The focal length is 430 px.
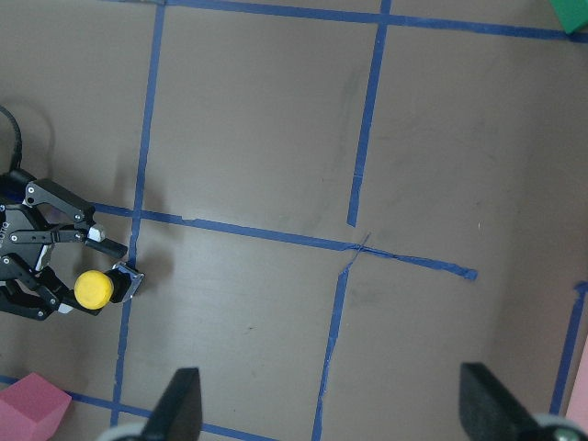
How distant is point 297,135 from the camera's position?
1.494ft

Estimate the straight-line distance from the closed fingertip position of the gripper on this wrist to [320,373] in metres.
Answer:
0.329

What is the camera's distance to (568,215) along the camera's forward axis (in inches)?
16.60

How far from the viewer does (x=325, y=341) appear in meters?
0.467

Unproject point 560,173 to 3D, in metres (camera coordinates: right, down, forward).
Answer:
(0.262, -0.048, 0.420)

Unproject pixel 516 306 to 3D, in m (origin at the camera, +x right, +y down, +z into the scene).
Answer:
(0.226, 0.086, 0.435)

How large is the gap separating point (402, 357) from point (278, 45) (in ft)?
1.173

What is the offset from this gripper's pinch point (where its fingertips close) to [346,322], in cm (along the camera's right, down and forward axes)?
(4.4, 5.1, 30.2)

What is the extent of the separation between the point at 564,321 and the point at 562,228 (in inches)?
3.71

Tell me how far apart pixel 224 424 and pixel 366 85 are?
0.408 m

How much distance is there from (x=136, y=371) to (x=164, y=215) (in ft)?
0.621

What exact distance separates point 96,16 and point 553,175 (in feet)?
1.697

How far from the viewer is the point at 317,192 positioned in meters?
0.458

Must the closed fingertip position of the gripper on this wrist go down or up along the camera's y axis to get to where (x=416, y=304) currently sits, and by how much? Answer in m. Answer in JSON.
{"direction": "down", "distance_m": 0.030}

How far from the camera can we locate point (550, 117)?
41.7cm

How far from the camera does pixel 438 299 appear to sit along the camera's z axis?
1.464ft

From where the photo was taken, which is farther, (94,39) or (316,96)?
(94,39)

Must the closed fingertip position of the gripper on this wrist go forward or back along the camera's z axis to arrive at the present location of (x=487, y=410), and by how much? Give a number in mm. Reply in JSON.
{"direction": "back", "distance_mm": 36}

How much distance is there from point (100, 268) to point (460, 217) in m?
0.408

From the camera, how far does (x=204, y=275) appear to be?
0.483 meters

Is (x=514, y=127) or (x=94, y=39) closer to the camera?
(x=514, y=127)

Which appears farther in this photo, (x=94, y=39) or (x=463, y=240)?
(x=94, y=39)

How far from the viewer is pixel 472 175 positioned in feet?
1.419

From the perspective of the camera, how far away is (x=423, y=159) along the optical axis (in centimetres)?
43.8

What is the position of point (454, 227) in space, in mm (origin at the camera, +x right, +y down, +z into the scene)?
(164, 6, 439)
